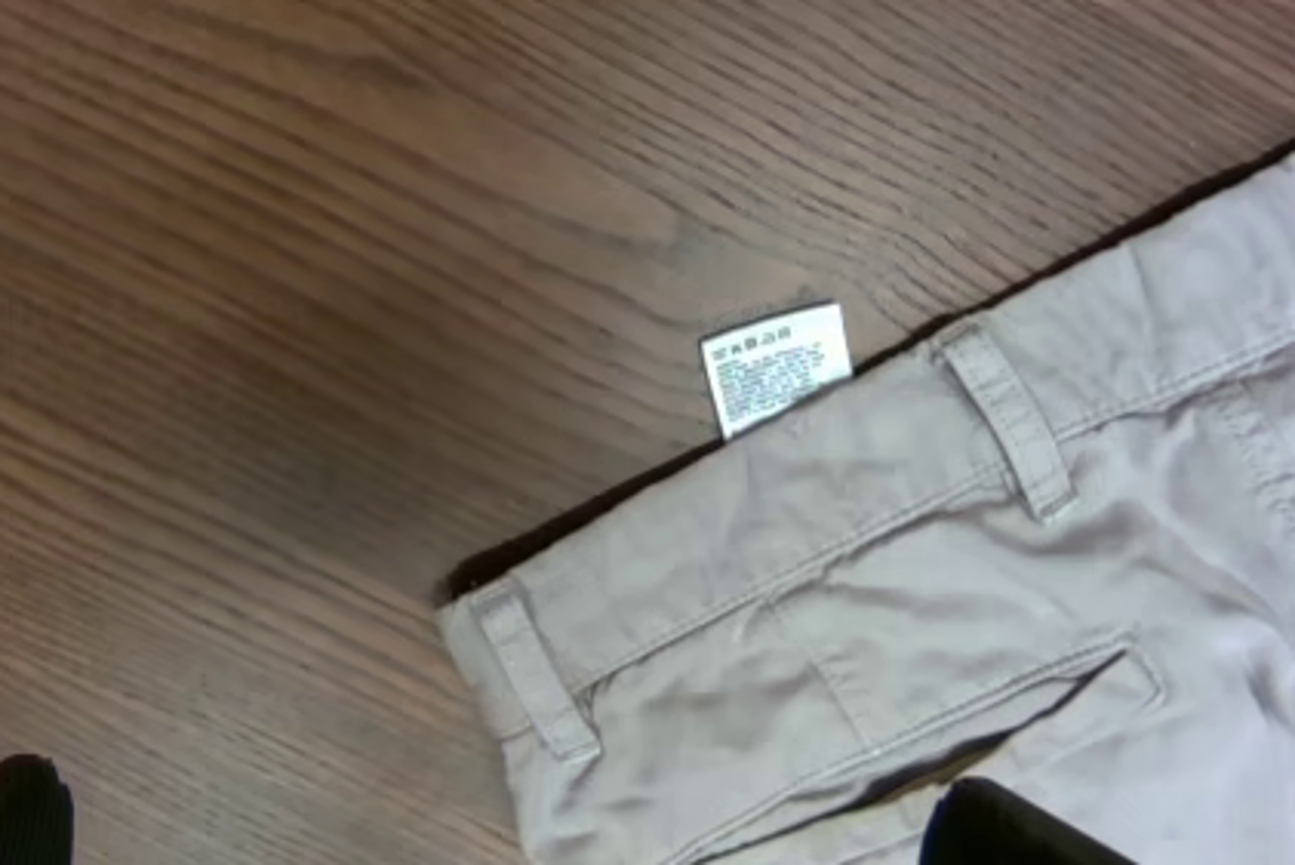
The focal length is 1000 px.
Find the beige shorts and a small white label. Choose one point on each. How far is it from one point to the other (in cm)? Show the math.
Beige shorts: at (1093, 552), depth ≈ 26.9 cm
Small white label: at (779, 355), depth ≈ 25.9 cm
Offset across the image ≈ 10.3 cm
Depth offset = 26.9 - 25.9 = 1.0 cm
Total distance = √(offset across the image² + depth offset²) = √(10.3² + 1.0²) = 10.3 cm
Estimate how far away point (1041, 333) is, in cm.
25.5
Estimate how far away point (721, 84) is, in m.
0.244
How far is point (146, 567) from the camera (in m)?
0.275
